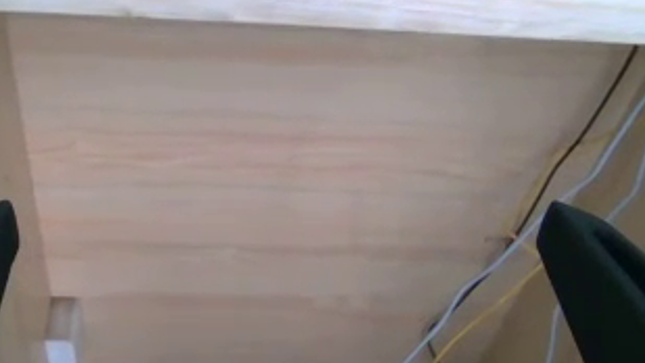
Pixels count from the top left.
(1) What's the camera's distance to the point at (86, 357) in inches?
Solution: 41.6 inches.
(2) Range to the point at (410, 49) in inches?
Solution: 31.5 inches.
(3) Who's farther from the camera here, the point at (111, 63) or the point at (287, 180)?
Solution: The point at (287, 180).
